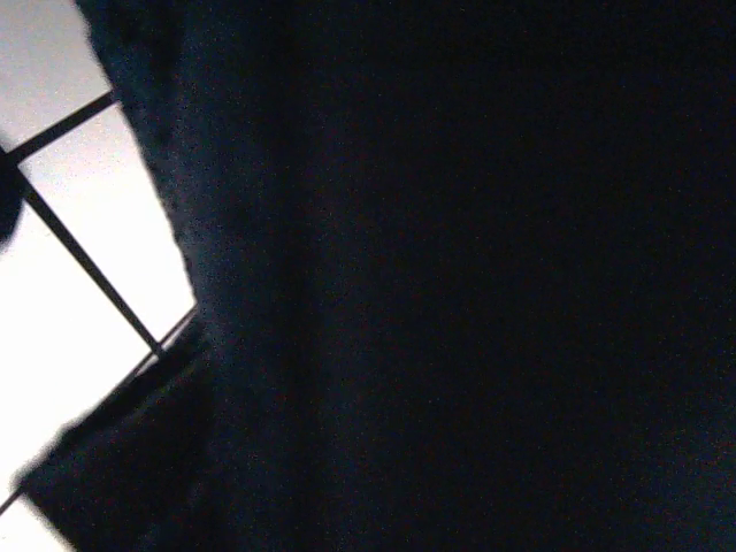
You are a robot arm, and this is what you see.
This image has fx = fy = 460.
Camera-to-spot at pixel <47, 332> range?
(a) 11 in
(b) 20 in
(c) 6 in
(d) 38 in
c
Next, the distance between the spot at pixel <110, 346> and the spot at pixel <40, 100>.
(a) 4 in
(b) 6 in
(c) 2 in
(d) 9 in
a
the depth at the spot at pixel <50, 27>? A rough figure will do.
5 in
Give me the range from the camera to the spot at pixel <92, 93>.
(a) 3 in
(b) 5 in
b
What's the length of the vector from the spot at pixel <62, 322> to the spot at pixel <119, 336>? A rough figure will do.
1 in
